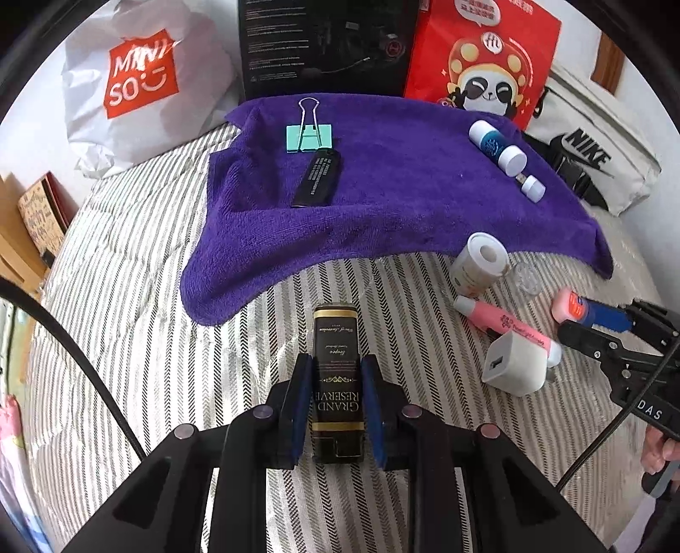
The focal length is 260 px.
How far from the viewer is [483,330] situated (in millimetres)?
136

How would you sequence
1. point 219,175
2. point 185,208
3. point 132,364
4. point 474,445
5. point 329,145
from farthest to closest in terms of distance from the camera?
1. point 329,145
2. point 185,208
3. point 219,175
4. point 132,364
5. point 474,445

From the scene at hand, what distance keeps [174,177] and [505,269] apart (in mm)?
291

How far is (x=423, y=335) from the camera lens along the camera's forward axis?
0.138m

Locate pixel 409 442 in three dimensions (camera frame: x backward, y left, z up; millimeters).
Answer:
(-68, -22, -45)

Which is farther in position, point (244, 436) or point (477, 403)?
point (477, 403)

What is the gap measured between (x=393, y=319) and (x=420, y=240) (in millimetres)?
51

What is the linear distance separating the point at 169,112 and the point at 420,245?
0.280m

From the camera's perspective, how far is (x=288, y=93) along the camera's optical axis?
25.0 cm

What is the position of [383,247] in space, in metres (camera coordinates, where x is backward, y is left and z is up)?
(-0.153, -0.028, 0.029)

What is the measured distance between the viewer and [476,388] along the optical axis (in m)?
0.123

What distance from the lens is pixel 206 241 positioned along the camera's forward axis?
130 millimetres

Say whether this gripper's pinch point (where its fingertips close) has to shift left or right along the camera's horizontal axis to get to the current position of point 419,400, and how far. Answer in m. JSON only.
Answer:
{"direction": "right", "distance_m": 0.043}

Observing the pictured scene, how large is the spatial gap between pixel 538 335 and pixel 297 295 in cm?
15.3

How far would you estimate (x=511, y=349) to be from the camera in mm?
107

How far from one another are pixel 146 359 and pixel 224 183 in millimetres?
118

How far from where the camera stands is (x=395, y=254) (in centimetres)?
16.1

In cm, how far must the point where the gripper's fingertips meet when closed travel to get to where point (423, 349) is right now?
4.8

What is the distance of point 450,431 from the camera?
7.0 centimetres

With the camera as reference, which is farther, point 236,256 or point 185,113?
point 185,113

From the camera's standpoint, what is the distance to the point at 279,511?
89 mm

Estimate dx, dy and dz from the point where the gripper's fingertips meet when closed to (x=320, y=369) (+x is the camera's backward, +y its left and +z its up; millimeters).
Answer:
(13, 7, 0)

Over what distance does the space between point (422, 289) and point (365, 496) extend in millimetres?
119

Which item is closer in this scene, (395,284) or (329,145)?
(395,284)

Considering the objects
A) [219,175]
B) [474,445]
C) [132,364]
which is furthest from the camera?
[219,175]

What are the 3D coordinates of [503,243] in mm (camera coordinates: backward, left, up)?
(-156, -120, 38)

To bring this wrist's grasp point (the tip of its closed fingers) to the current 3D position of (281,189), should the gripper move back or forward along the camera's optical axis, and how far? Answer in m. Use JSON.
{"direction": "forward", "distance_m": 0.054}
